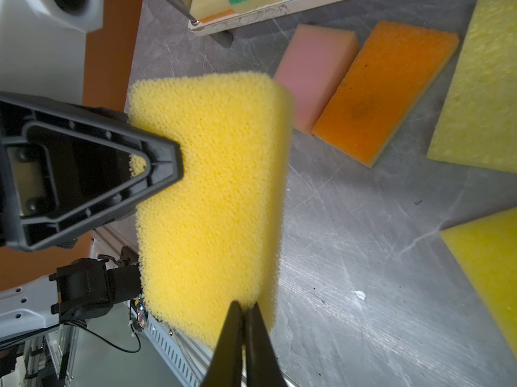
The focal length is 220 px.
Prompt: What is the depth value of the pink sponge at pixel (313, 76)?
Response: 23.5 centimetres

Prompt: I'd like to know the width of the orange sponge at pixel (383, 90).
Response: 7.0 centimetres

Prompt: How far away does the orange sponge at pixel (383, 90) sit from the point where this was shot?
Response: 20.1 centimetres

